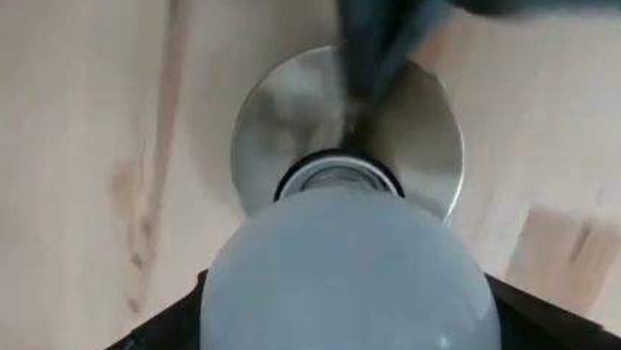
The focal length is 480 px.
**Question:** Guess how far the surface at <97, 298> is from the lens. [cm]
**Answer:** Approximately 25.1cm.

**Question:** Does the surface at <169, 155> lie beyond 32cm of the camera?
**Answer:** No.

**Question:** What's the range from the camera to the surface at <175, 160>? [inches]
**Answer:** Approximately 8.9in.

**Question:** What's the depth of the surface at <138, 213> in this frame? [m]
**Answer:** About 0.236m from the camera.

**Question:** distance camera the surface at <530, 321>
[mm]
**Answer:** 77mm from the camera.

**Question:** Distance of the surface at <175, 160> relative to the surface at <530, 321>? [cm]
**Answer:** It comes to 18.4cm.

